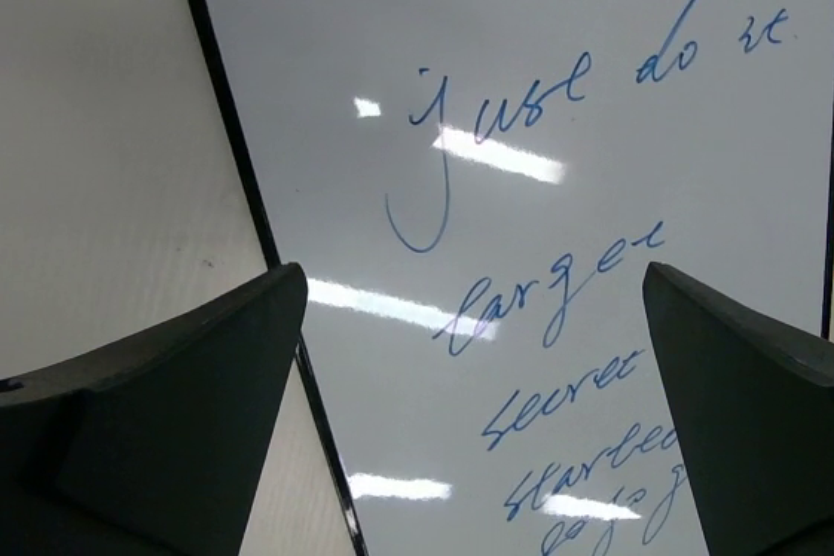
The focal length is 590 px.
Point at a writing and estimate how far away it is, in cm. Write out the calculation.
Position in the image: (532, 408)
Opposite edges: (482, 431), (620, 356)
Size in pixels = √((620 - 482)² + (431 - 356)²) = 157 px
Actual size ≈ 8.3 cm
Depth = focal length · actual size / size in pixels = 590 · 8.3 / 157 = 31.2 cm
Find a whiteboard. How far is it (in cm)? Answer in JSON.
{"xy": [500, 98], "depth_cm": 25.2}
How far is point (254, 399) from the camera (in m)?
0.118
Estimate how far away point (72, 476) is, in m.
0.066
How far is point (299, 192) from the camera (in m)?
0.239
